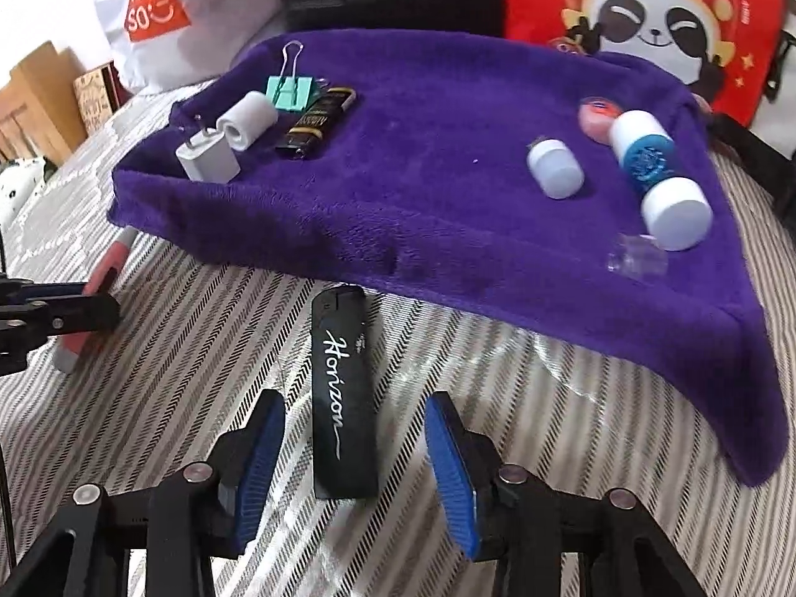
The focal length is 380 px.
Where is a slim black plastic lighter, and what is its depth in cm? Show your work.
Position in the image: (346, 395)
Endpoints: (311, 393), (376, 392)
Size in the image = sqrt((376 - 311)**2 + (393 - 392)**2) = 65 px
Actual size ~ 2.3 cm
Depth = focal length * actual size / size in the image = 380 * 2.3 / 65 = 13.4 cm
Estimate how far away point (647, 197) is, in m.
0.131
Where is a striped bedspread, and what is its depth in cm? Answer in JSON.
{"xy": [173, 365], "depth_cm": 15.6}
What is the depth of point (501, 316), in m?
0.137
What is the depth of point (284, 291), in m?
0.167
